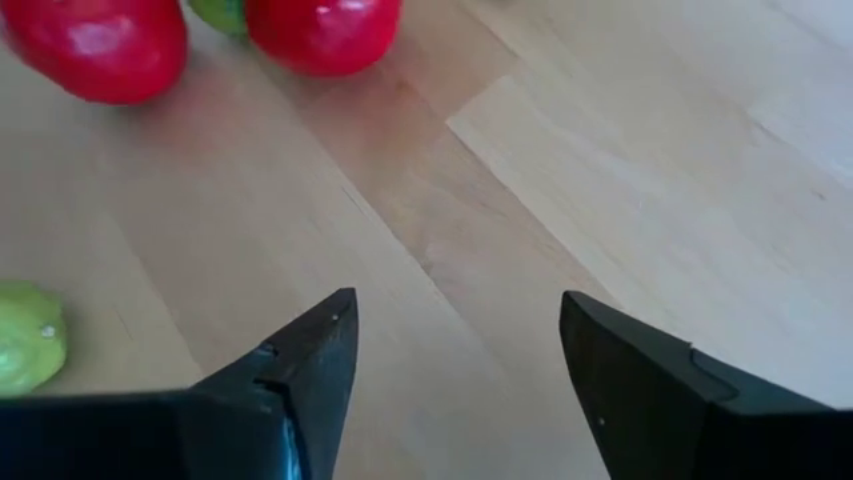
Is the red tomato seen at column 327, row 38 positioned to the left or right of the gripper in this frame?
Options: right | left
left
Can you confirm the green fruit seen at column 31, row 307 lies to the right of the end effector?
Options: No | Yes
No
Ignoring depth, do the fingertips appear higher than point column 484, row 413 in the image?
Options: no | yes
yes
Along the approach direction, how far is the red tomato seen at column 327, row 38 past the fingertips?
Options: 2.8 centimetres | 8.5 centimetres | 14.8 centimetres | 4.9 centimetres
8.5 centimetres
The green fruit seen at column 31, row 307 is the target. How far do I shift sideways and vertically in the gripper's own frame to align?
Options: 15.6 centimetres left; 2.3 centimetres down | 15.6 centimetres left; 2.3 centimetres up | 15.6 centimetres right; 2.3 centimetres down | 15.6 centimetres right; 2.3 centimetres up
15.6 centimetres left; 2.3 centimetres down
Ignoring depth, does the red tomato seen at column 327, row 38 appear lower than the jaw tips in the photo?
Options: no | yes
no
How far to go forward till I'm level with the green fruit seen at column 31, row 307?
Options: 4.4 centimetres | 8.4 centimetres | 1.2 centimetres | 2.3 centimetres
4.4 centimetres
